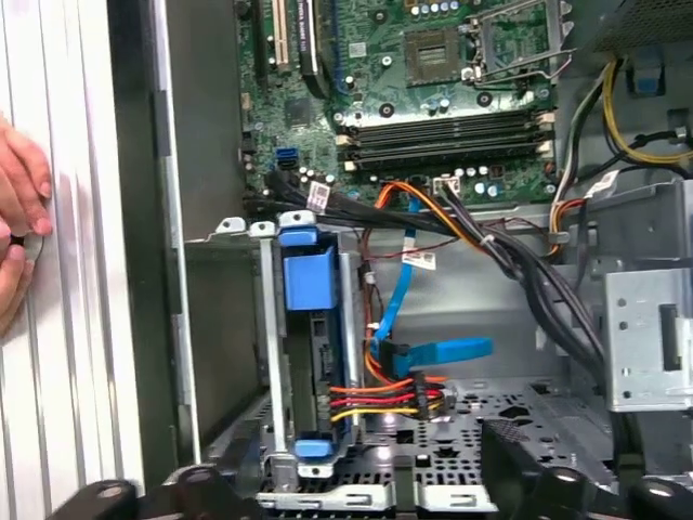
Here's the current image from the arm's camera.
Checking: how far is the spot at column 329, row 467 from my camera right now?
About 8.2 inches.
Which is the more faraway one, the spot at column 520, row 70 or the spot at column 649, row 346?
The spot at column 520, row 70.
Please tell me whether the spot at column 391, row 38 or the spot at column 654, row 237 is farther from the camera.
The spot at column 391, row 38.
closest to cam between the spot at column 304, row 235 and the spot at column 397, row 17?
The spot at column 304, row 235.
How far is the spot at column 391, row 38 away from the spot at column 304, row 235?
About 8.7 inches.
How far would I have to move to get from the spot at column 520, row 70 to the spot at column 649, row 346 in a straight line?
About 8.7 inches.
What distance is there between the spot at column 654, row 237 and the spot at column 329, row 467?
About 7.5 inches.
